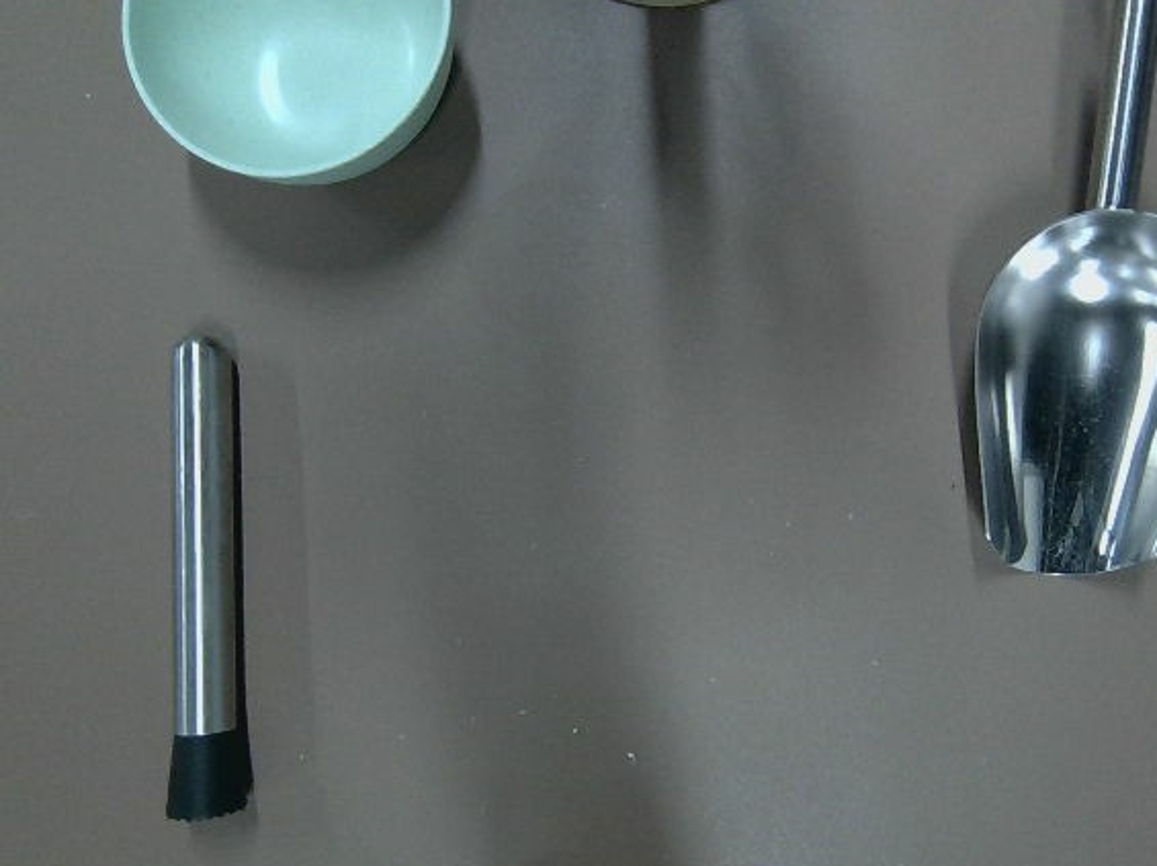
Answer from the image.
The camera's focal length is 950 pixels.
camera range to the metal scoop at 1104,396 ... 37.8 cm
approx. length of the steel muddler at 205,570 ... 20.3 cm
real distance the steel muddler at 205,570 to the metal scoop at 1104,396 ... 38.1 cm
viewer distance to the steel muddler at 205,570 ... 40.7 cm
